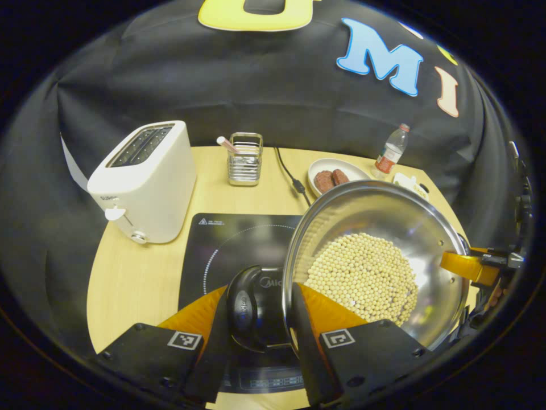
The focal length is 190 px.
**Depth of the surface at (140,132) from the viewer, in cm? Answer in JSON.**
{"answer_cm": 27.8}

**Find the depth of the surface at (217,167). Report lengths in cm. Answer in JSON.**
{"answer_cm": 47.4}

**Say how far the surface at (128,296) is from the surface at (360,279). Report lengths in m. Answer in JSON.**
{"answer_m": 0.382}

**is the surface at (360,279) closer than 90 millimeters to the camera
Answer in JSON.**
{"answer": false}

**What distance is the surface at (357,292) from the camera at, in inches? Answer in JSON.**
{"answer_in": 7.2}

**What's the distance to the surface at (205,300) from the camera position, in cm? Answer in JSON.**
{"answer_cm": 10.9}

